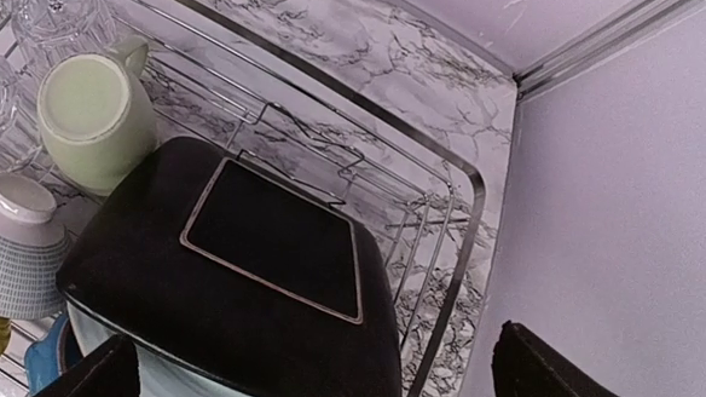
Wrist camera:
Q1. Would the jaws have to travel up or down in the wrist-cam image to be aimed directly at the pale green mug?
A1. up

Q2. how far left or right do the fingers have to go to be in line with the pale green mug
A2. left by 121mm

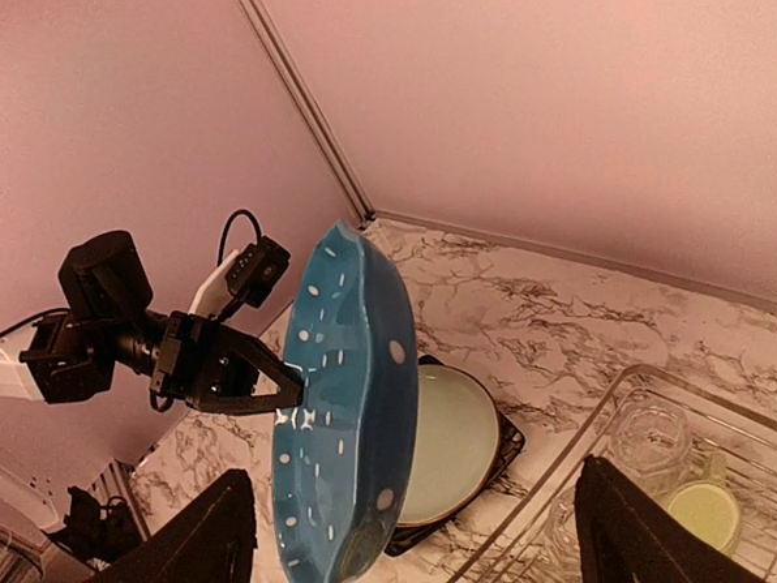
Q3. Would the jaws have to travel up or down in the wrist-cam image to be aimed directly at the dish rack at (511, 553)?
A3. down

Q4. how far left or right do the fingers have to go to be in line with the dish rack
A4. right by 99mm

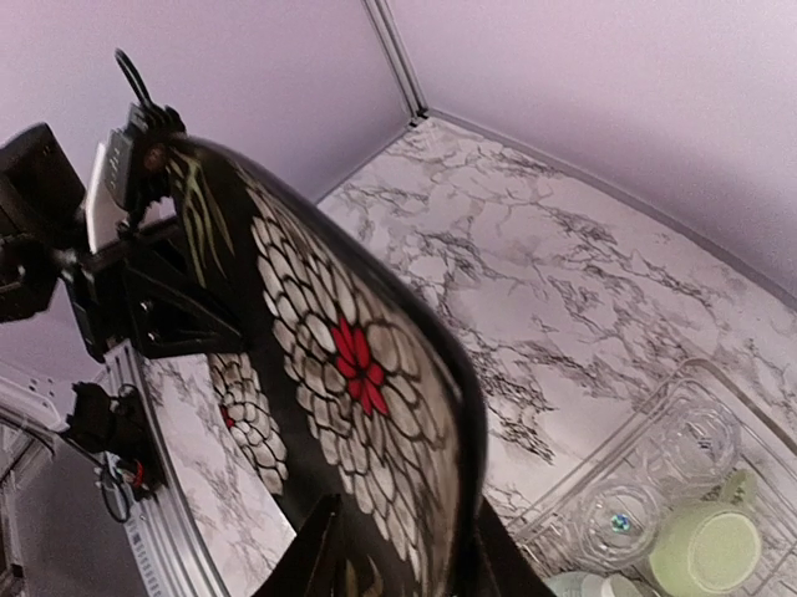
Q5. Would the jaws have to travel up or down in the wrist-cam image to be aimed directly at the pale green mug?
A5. down

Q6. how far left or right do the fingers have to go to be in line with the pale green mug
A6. right by 204mm

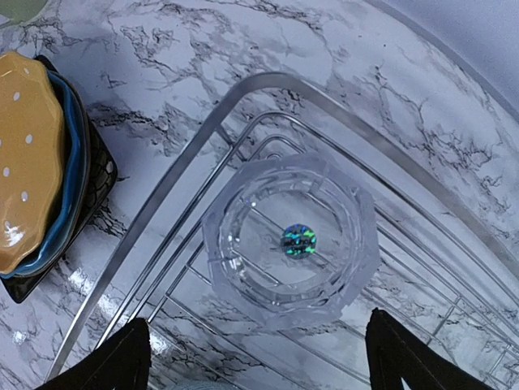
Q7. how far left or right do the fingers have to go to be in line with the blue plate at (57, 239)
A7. left by 152mm

